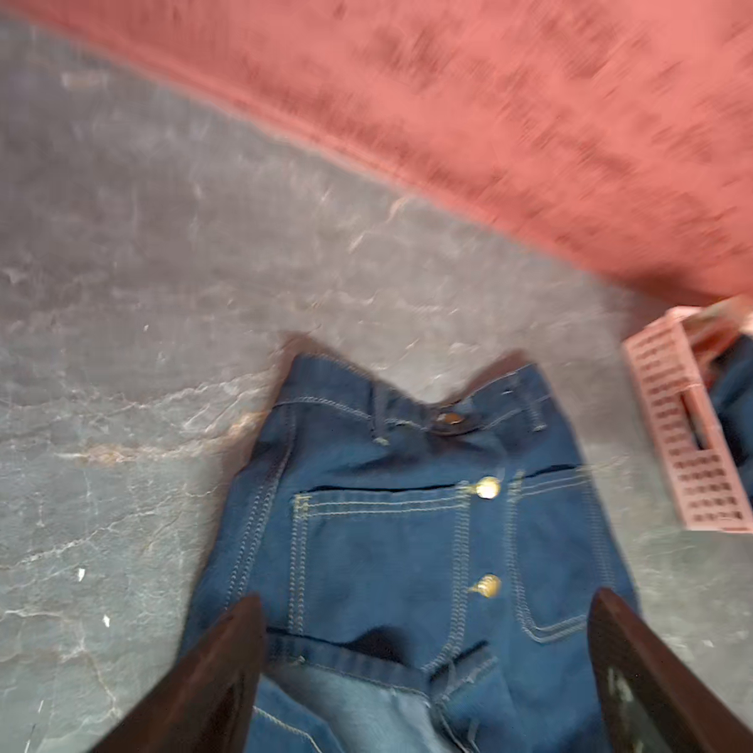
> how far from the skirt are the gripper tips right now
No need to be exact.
~23 cm
